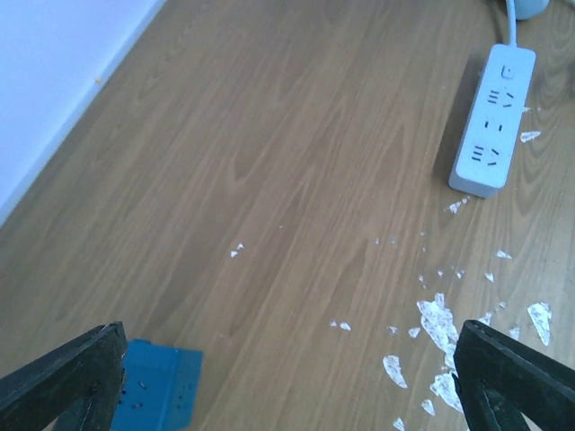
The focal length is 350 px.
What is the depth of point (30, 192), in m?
0.40
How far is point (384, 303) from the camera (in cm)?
31.0
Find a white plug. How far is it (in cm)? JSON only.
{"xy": [480, 171], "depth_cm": 31.7}
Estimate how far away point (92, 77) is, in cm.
45.7
